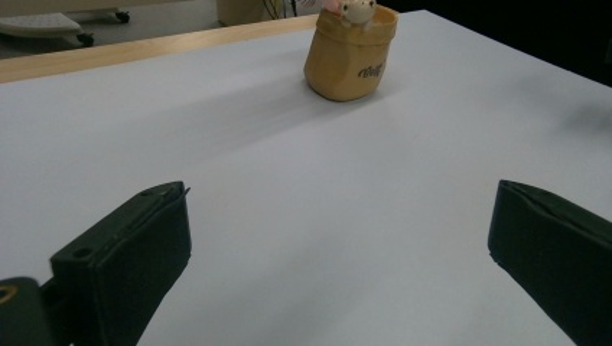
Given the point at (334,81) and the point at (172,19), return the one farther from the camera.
point at (172,19)
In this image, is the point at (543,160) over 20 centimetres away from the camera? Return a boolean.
true
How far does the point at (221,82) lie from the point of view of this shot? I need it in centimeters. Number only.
32.2
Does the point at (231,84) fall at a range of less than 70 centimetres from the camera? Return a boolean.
true
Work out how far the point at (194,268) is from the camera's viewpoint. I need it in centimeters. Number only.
17.7
